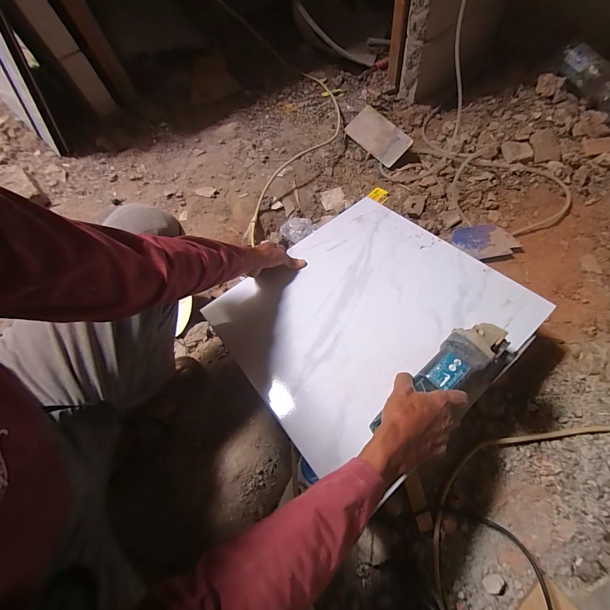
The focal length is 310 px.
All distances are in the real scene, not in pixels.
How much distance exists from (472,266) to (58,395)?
71.1 centimetres

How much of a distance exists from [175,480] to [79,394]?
273mm

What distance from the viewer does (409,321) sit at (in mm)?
570

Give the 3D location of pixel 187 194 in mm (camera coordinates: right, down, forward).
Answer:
(-357, -345, 995)

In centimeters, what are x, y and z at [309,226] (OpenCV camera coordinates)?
(1.8, -22.4, 88.9)

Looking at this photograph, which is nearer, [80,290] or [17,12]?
[80,290]

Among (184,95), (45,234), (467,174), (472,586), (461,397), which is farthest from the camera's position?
(184,95)

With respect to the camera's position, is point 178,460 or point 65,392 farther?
point 178,460

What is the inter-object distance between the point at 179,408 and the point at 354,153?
89.6 cm

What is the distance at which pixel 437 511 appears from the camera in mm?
535

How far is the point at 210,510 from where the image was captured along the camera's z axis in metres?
0.589

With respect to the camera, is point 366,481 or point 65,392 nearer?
point 366,481

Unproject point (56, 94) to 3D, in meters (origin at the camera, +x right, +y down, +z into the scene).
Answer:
(-1.171, -1.006, 1.570)

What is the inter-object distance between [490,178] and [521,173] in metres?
0.085

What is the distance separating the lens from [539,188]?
2.744ft

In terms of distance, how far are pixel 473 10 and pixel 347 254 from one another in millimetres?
1096

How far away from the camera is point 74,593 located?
34.6 cm

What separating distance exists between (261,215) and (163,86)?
791 mm

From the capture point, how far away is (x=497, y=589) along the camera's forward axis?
0.479 m

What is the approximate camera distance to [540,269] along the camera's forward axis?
0.724 meters

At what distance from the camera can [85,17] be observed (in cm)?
106.2

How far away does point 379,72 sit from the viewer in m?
1.180

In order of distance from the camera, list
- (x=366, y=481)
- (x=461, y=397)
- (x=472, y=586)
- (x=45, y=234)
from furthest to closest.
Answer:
(x=472, y=586)
(x=461, y=397)
(x=366, y=481)
(x=45, y=234)
